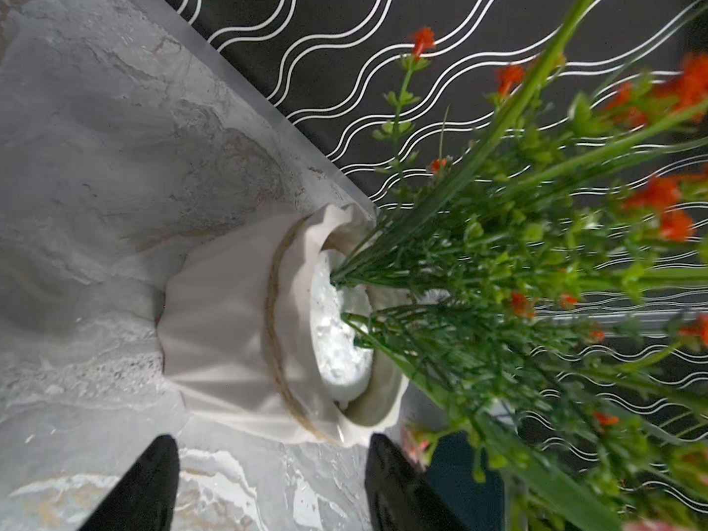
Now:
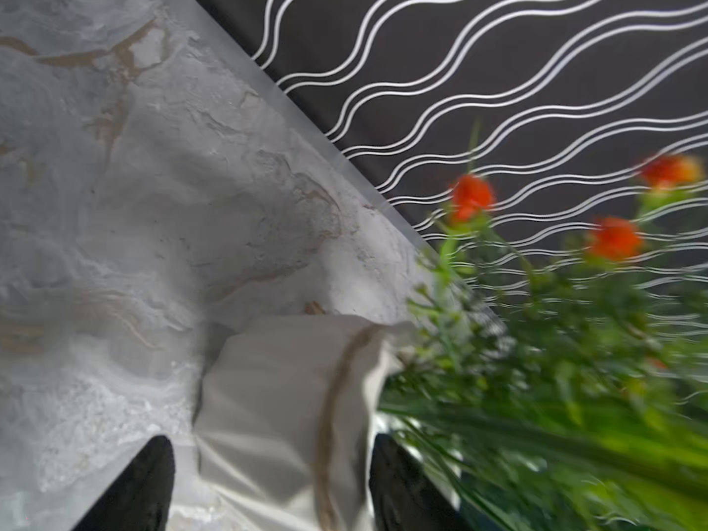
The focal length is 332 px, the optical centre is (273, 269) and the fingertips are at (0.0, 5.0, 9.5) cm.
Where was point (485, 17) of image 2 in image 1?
out of view
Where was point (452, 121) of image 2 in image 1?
[387, 74]
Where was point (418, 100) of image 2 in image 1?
[355, 53]
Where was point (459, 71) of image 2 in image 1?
[390, 17]
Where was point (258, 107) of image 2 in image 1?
[179, 55]
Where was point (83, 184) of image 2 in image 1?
out of view
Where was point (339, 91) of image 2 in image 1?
[273, 48]
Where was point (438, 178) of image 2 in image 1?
[386, 141]
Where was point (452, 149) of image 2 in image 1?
[394, 108]
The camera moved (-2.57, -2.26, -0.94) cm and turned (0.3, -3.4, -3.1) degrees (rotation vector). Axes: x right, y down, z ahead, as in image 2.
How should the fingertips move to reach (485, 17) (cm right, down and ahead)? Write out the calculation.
Same point in image 1: out of view, so can't triangulate
Depth ≈ 17.7 cm
Right of the camera ≈ 11.4 cm
Down from the camera ≈ -12.6 cm
From the fingertips = (right, down, depth) - fingertips = (11.4, -12.6, 17.7) - (0.0, 5.0, 9.5) = (11.4, -17.6, 8.2) cm
Between the fingers? no
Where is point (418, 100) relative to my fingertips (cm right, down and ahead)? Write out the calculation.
Same point in image 1: (355, 53)
Lens distortion: small
Without the rotation = (355, 53) rotated by (-0.3, 3.4, 3.1) degrees = (388, 57)
Disparity in y = 57 - 100 = -43 px
Pixels from centre = 57 - 269 = -212 px
Depth = (focal length × move down - pixels from centre × move ahead) / disparity = (332 × (-2.26) - (-212) × (-0.94)) / (-43) = (-750.32 - 199.28) / (-43) = -949.6 / (-43) = 22.1 cm
Right of the camera ≈ 9.7 cm
Down from the camera ≈ -10.6 cm
From the fingertips = (right, down, depth) - fingertips = (9.7, -10.6, 22.1) - (0.0, 5.0, 9.5) = (9.7, -15.6, 12.6) cm
Between the fingers? no
